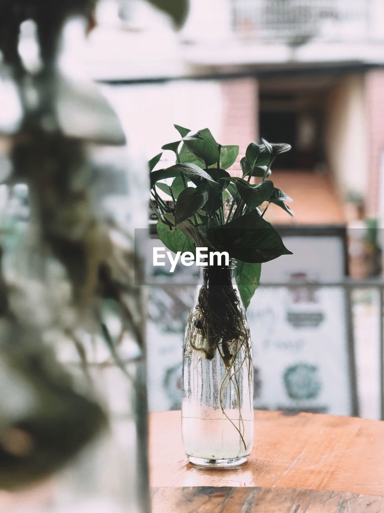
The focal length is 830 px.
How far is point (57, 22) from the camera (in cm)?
41.0
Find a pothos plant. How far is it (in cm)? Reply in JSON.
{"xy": [221, 230], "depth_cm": 81.6}
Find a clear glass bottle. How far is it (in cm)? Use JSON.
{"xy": [218, 375], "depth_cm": 83.6}
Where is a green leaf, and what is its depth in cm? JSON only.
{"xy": [246, 239], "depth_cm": 81.2}
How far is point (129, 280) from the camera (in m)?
0.42
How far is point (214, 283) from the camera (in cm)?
85.7
